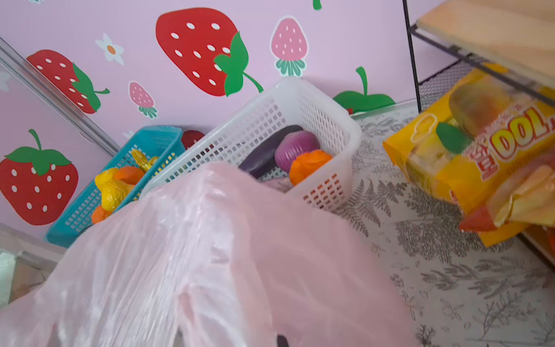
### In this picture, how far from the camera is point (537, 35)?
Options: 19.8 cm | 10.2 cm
19.8 cm

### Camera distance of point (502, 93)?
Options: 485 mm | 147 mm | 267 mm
267 mm

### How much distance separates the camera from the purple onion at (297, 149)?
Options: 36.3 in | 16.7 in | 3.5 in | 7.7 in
16.7 in

